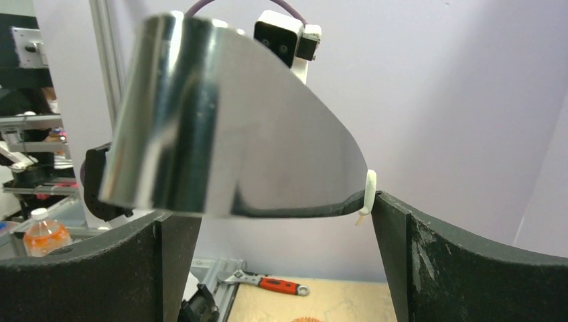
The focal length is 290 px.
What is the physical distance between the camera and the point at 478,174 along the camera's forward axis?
0.720 meters

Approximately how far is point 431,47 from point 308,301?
664 millimetres

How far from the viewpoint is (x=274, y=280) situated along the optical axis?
30.78 inches

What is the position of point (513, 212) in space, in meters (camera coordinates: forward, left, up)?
(0.745, -0.580, -0.120)

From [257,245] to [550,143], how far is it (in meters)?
0.780

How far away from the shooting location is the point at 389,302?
73.1cm

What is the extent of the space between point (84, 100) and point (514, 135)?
109.1 cm

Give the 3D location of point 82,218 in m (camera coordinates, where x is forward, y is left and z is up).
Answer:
(1.041, 0.749, -0.190)

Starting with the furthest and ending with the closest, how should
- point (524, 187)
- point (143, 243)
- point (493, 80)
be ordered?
point (524, 187) > point (493, 80) > point (143, 243)

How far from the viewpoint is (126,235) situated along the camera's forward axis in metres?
0.089

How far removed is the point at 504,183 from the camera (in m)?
0.722

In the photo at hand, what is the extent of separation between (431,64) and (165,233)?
0.698m

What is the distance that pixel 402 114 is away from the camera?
690 millimetres

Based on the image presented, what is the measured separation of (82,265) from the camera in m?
0.066

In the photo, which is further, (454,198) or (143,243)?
(454,198)

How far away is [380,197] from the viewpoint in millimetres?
138

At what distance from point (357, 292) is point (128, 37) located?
868 millimetres

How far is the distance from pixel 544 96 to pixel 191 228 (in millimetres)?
824

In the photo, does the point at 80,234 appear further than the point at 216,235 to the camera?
Yes

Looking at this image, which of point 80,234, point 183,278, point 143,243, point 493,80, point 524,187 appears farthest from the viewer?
point 80,234

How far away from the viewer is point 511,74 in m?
0.638

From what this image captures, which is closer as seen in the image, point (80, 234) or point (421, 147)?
point (421, 147)

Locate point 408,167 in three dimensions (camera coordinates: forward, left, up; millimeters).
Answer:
(731, -300, -4)
